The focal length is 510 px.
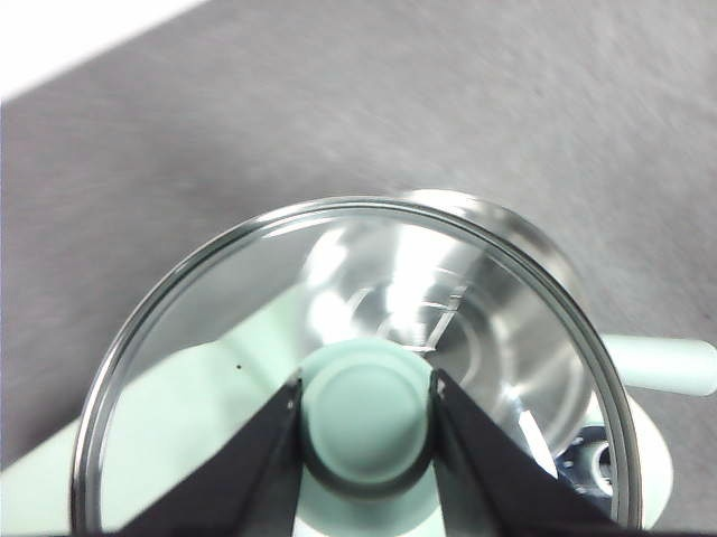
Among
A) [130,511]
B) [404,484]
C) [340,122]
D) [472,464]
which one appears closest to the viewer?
[472,464]

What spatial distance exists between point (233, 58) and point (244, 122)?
0.242 feet

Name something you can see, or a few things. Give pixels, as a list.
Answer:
- glass lid (225, 370)

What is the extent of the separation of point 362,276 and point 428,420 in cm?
9.0

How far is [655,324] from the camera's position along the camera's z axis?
1.373 ft

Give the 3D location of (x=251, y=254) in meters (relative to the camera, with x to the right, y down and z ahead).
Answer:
(-0.038, -0.005, 0.167)

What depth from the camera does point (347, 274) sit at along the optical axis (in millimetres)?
189

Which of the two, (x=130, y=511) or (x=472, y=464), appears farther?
(x=130, y=511)

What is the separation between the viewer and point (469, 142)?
1.546ft

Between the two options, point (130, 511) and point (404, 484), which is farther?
point (130, 511)

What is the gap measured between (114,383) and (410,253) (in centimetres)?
10.3

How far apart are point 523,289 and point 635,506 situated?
0.227 feet

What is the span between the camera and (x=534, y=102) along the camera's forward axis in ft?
1.620

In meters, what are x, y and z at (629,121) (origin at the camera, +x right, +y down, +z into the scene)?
(0.253, -0.143, 0.494)

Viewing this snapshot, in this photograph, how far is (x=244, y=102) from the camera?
46.8cm

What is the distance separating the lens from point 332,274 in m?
0.187

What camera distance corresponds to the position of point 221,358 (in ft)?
0.951

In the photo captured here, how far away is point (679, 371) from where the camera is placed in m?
0.282
